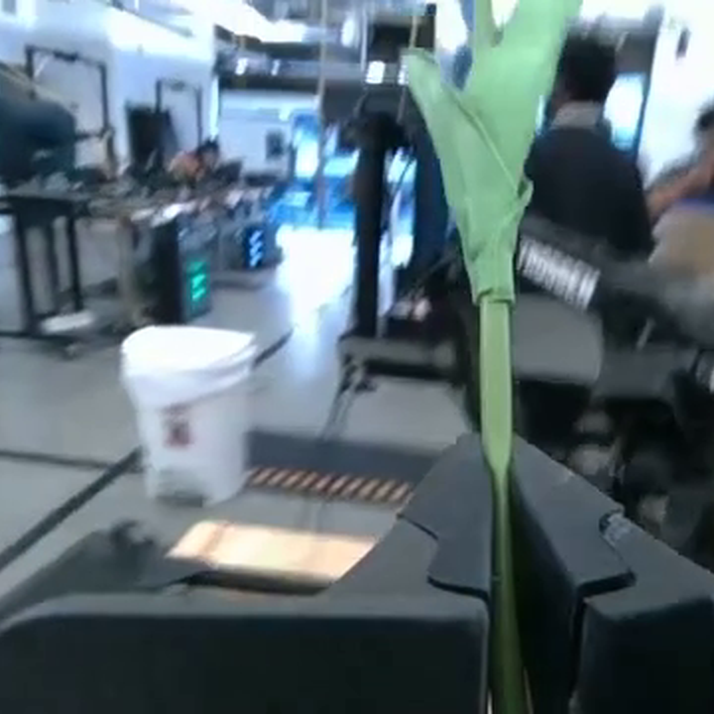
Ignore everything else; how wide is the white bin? approximately 0.43m
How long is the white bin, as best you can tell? approximately 0.68m
